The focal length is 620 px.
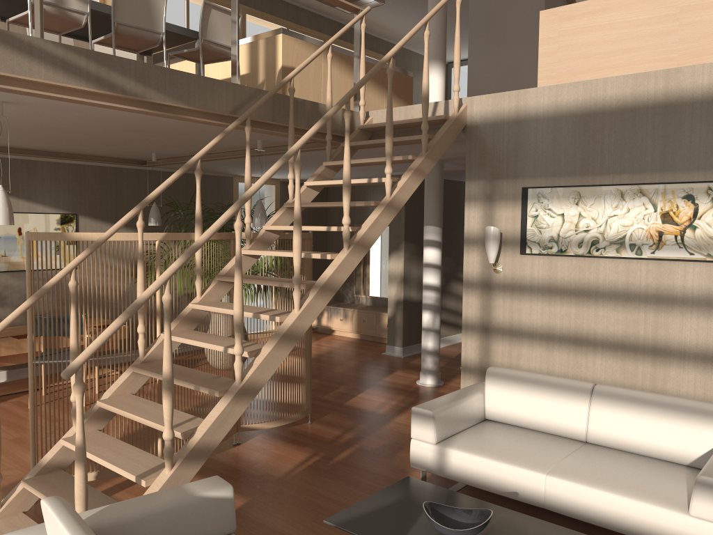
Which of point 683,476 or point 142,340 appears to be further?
point 142,340

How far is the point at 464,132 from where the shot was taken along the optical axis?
15.7ft

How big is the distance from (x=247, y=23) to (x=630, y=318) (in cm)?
690

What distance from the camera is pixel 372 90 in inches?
281

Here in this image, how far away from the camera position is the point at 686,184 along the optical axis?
380cm

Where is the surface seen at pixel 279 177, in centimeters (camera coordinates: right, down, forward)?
(-114, -133, 918)

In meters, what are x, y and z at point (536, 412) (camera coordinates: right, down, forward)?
(1.16, 0.94, 3.98)

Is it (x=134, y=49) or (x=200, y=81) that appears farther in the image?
(x=134, y=49)

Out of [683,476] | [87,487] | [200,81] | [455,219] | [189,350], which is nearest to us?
[87,487]

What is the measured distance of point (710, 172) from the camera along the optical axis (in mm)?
3725

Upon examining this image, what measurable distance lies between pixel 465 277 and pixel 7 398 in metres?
4.52

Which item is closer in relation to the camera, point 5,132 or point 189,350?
point 5,132

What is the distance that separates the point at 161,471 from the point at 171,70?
248 cm

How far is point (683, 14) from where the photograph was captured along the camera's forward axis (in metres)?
3.96

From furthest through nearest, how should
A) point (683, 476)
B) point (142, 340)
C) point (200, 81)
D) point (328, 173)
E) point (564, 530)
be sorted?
point (328, 173)
point (200, 81)
point (142, 340)
point (683, 476)
point (564, 530)

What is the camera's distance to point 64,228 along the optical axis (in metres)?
6.96

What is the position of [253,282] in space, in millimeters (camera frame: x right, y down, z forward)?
(-656, 95, 3917)

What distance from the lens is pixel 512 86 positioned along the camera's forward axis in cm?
839

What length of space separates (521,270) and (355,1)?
14.5 ft

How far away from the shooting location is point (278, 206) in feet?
31.0

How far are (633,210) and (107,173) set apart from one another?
5839 millimetres

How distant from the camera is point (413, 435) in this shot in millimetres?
3864

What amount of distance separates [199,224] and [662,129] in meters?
3.02
